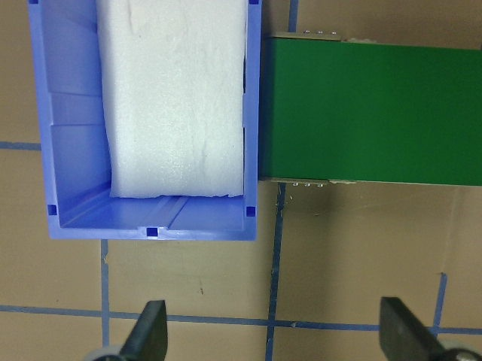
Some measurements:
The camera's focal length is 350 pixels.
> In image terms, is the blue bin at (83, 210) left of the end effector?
yep
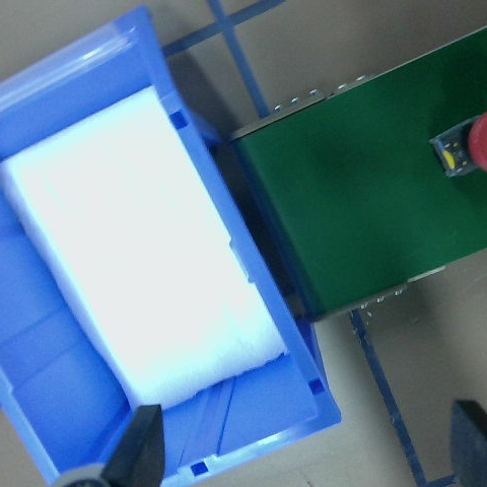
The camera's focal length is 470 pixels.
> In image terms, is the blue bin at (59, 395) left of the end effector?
yep
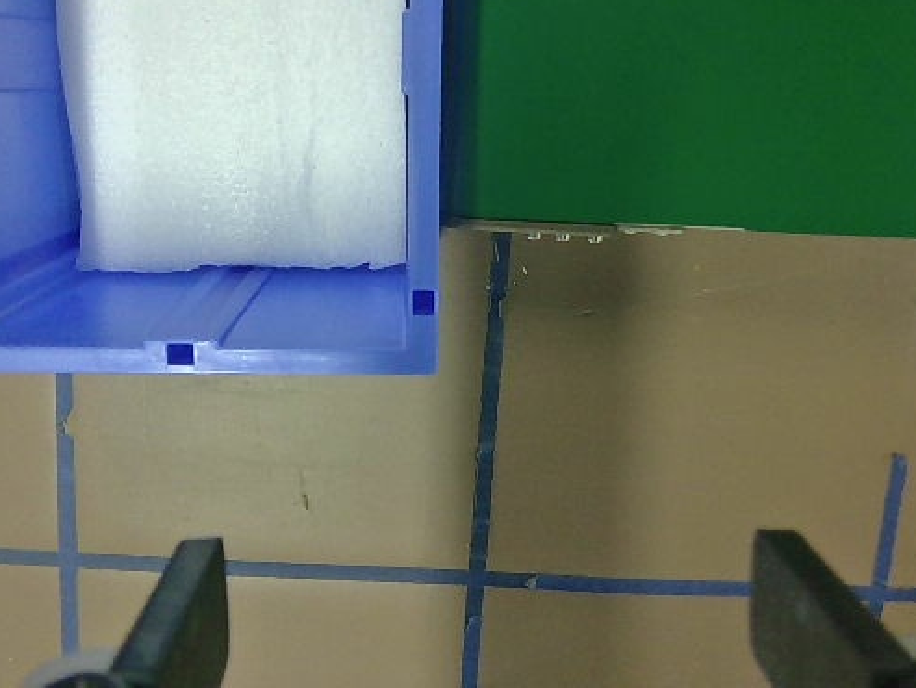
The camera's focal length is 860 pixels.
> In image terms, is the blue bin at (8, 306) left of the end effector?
yep
